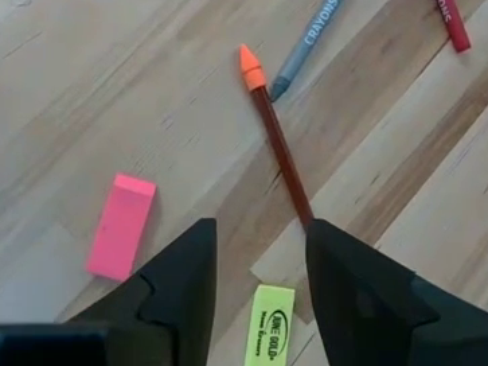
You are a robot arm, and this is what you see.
Operator: To help someone find the grey-blue crayon, should I tell them to look right of the pink eraser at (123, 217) in the image?
A: no
B: yes
Robot: B
Operator: Trimming the image from the bottom edge upward, which of the grey-blue crayon or the pink eraser stays visible longer?
A: the pink eraser
B: the grey-blue crayon
Robot: B
Operator: In the camera image, which one lacks the other on its left side: the grey-blue crayon or the pink eraser?
A: the pink eraser
B: the grey-blue crayon
Robot: A
Operator: Discarding the one that sits higher in the picture, which of the grey-blue crayon or the pink eraser is kept?
A: the pink eraser
B: the grey-blue crayon
Robot: A
